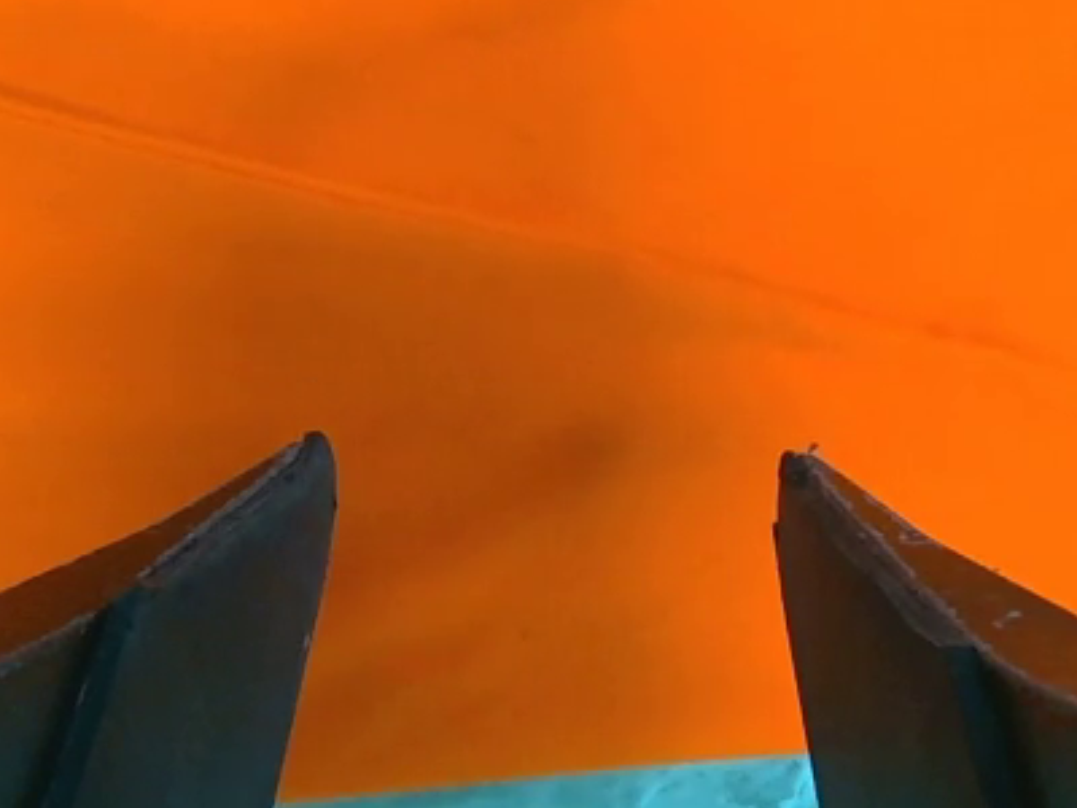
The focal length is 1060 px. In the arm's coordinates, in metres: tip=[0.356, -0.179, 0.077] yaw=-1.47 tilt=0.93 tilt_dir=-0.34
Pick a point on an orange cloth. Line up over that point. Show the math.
Orange cloth: at (582, 103)
Where the gripper would land: (400, 415)
Offset right in the image: about 0.038 m
Offset up in the image: about 0.062 m
Image right, in the arm's axes = (cos(yaw), sin(yaw)) = (cos(-1.47), sin(-1.47)) = (0.101, -0.995)
Image up, in the arm's axes = (-sin(yaw), cos(yaw)) = (0.995, 0.101)
Move = offset right * image right + offset up * image up = 0.038 * (0.101, -0.995) + 0.062 * (0.995, 0.101) = (0.066, -0.032) m
New position = tip + move = (0.356, -0.179) + (0.066, -0.032) = (0.422, -0.211) m
Distance to move = sqrt(0.066^2 + (-0.032)^2) = 0.073 m
Lined up before moving (within 0.02 m)? 0.073 >= 0.02, so no
